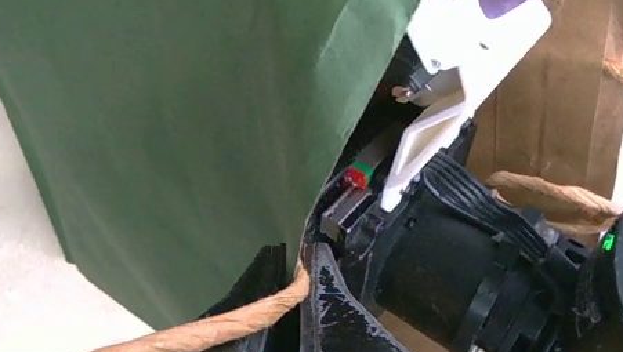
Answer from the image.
How much farther away does the spot at (x=54, y=338) sit than the spot at (x=227, y=204)? In metres, please.

0.211

does the spot at (x=228, y=351) sit closer to the lens than the spot at (x=160, y=57) does

Yes.

For this image, is the bag handle at (x=189, y=336) less than 0.038 m away from the camera?

No.

Can you measure the spot at (x=227, y=204) to the bag handle at (x=189, y=336)? In metres, please.

0.075

What is the distance between the camera and the spot at (x=586, y=135)? In metres, please.

0.211

How far off is the spot at (x=239, y=160) from whoever took this picture? In metres, please.

0.146

What depth would a depth sensor at the camera report for the spot at (x=224, y=112)? In metres, please.

0.142

